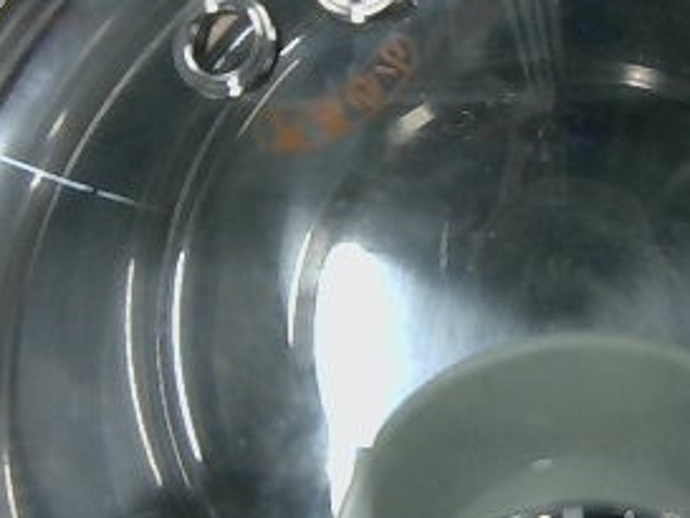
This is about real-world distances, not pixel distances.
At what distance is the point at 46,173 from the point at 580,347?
105 millimetres

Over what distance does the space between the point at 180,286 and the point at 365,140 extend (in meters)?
0.05

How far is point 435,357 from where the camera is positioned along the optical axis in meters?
0.28

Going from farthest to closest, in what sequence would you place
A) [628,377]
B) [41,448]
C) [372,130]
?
1. [372,130]
2. [41,448]
3. [628,377]

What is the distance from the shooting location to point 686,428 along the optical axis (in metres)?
0.15

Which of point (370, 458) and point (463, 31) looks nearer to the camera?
point (370, 458)

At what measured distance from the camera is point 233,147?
24.9cm

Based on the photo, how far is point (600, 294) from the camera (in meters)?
0.27

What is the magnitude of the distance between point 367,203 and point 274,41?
0.172ft

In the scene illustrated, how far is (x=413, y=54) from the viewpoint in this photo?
0.25 m

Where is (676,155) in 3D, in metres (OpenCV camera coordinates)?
(0.075, -0.023, 0.261)

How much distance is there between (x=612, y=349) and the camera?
0.504 feet

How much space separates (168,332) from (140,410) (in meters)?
0.02

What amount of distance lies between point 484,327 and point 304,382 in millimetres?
43

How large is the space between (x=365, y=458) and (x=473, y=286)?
0.381 ft

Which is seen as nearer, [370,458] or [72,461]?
[370,458]

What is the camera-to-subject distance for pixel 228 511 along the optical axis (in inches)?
10.59

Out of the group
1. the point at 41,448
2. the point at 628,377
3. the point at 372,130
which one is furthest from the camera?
the point at 372,130

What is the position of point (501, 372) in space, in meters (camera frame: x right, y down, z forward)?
(0.021, 0.015, 0.157)

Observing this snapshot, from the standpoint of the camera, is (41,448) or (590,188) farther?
(590,188)

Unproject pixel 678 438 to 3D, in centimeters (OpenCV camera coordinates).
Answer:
(4.3, 2.3, 14.9)

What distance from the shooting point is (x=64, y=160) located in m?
0.21

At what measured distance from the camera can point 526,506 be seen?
0.14m
